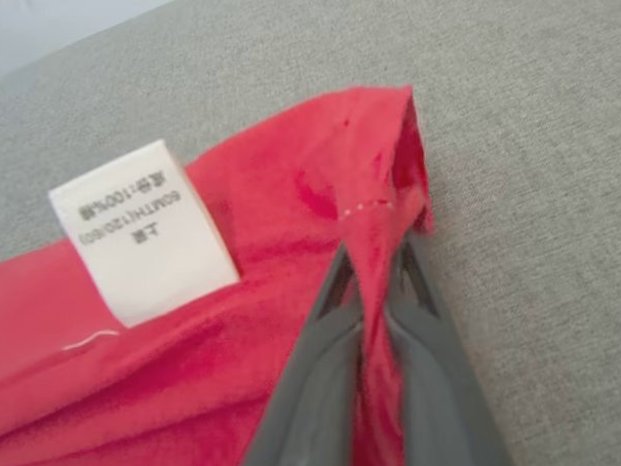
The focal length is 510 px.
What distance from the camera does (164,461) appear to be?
139 millimetres

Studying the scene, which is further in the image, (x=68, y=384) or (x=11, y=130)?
(x=11, y=130)

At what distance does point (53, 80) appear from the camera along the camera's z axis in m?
0.348

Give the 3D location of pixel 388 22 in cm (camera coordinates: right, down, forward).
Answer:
(3.8, -10.5, 24.5)

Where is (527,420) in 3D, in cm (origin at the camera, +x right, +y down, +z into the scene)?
(5.4, 4.7, 12.0)

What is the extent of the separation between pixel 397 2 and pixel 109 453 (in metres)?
0.232

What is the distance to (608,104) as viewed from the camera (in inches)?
6.54

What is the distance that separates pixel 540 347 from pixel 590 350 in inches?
0.51

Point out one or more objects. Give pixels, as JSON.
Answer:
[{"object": "white care label", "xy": [145, 230]}]

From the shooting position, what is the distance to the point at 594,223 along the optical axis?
0.465 ft

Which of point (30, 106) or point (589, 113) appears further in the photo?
point (30, 106)

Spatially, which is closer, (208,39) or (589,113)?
(589,113)

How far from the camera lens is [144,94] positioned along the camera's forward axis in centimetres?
28.0

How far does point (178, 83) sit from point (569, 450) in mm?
245

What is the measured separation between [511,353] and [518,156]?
0.072 metres

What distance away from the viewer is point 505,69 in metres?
0.195

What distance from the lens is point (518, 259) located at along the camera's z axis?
5.70 inches

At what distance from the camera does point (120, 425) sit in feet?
0.482
